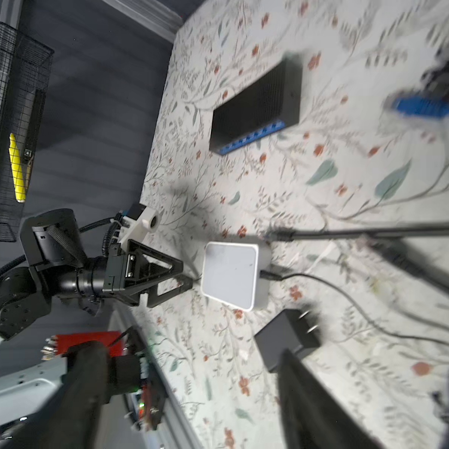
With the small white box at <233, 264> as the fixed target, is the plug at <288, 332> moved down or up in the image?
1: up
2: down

1: up

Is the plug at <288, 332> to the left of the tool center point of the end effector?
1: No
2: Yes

1: No

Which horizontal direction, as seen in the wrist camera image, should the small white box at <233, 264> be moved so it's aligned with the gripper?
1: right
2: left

2: left

